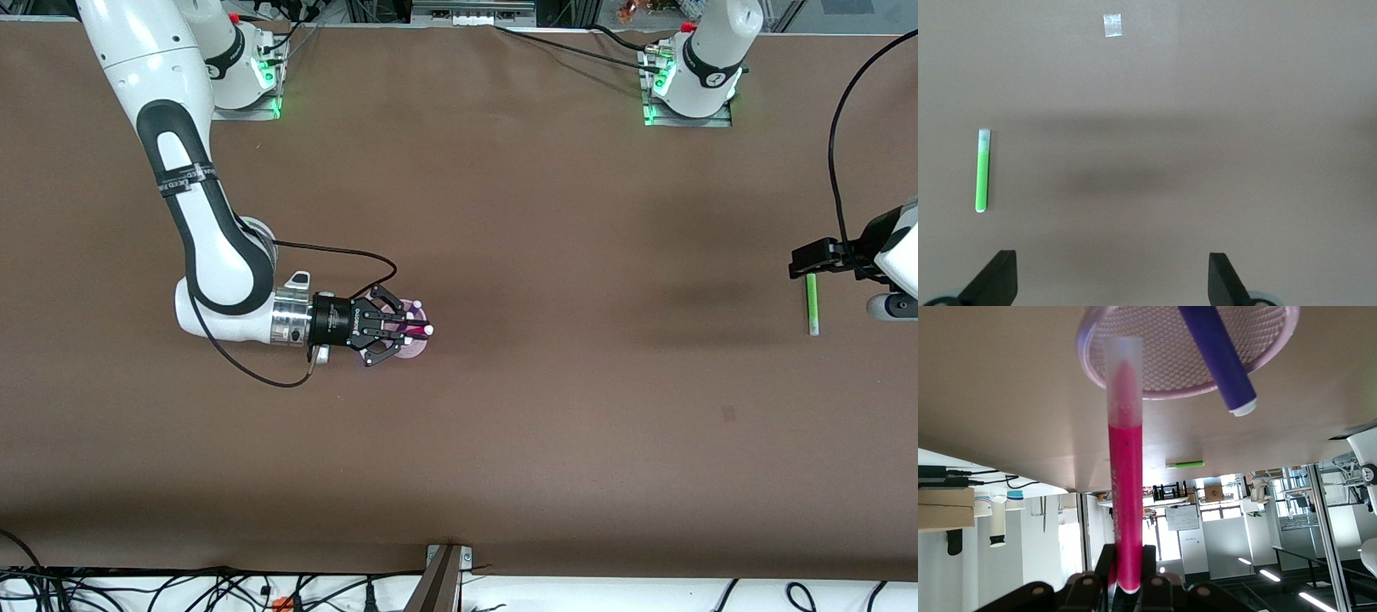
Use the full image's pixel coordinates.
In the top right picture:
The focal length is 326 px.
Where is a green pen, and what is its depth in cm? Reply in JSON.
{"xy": [982, 171], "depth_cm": 49.3}
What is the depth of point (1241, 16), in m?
0.462
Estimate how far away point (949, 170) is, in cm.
49.8
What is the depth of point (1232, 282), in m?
0.120
